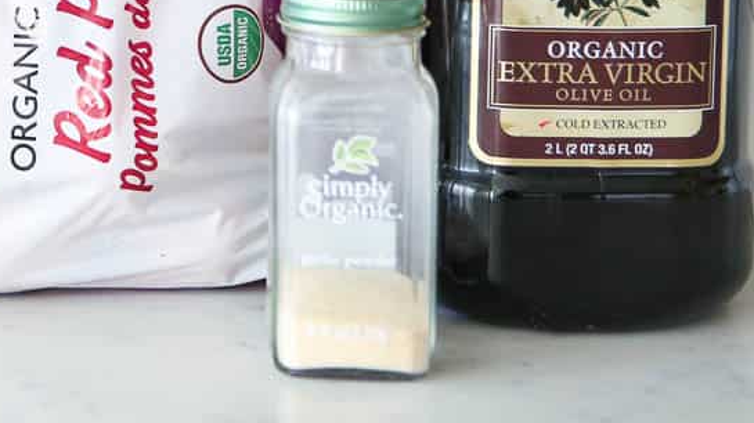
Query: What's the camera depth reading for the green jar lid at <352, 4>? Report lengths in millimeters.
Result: 785
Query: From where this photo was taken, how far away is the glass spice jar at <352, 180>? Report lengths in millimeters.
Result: 801
